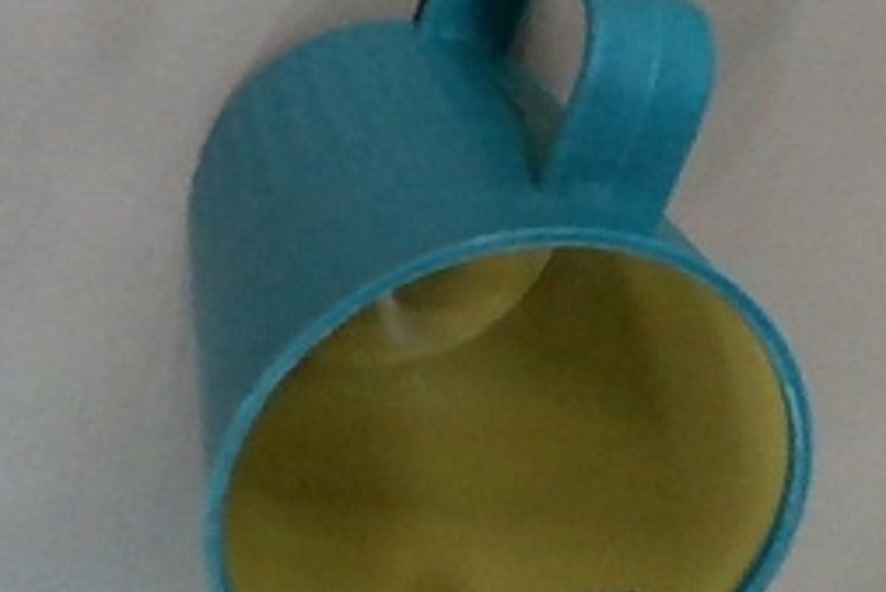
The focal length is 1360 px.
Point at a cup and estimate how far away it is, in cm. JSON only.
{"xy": [492, 404], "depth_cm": 23.8}
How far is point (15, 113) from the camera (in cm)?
24.6
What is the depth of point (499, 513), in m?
0.221
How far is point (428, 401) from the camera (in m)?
0.243
